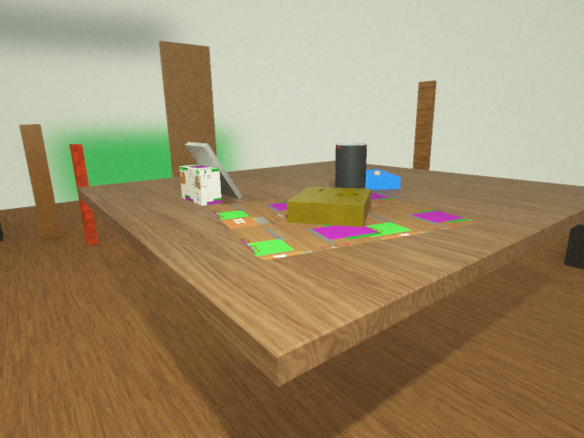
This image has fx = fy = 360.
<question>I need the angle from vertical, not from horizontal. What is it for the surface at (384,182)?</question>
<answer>approximately 0°</answer>
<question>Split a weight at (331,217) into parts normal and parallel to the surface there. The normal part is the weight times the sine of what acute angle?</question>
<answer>approximately 0°</answer>
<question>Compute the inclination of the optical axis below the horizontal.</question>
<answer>approximately 15°</answer>
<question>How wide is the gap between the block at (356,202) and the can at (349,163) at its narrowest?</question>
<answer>approximately 4.0 centimeters</answer>
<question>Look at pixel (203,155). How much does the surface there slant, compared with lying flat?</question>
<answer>approximately 59°</answer>
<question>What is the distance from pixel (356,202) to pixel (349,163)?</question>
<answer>approximately 17.7 centimeters</answer>
